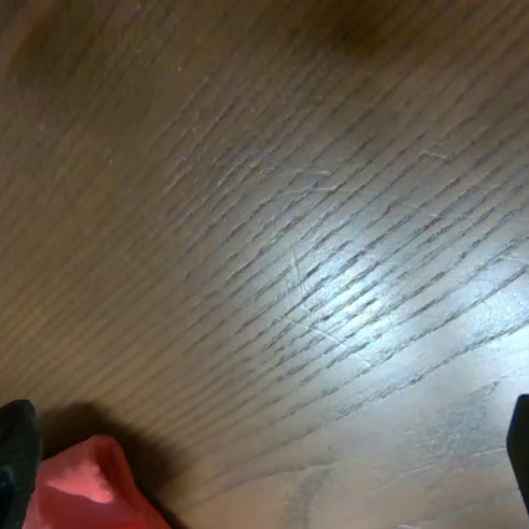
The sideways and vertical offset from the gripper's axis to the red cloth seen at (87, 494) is 8.1 centimetres left and 10.8 centimetres down.
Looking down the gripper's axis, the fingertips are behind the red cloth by 7.5 centimetres.
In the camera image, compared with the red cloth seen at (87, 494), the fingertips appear higher.
